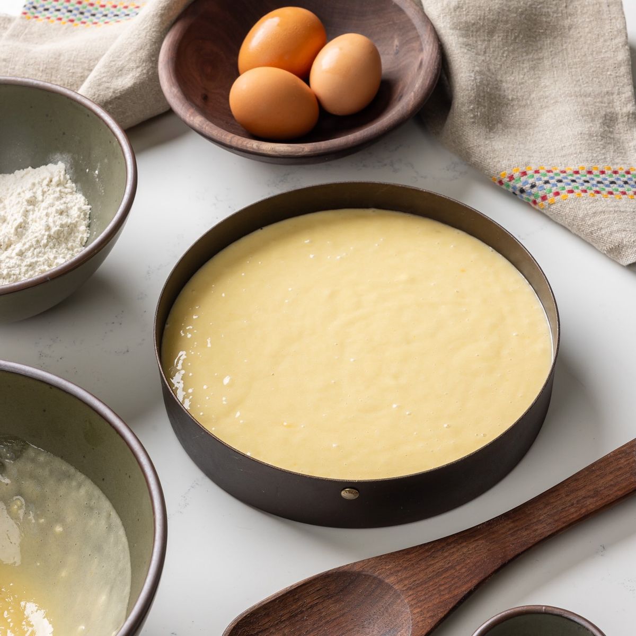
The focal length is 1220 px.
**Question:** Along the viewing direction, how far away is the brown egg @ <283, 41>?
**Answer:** It's roughly 79.8 cm from the lens.

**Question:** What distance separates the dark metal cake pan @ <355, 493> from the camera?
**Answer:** That's 62.1 cm.

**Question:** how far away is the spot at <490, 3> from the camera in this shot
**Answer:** I'd estimate 84.4 cm.

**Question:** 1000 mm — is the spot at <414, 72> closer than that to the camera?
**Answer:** Yes.

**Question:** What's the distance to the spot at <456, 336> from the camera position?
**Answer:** 70.1 cm.

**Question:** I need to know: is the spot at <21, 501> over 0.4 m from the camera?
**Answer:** Yes.

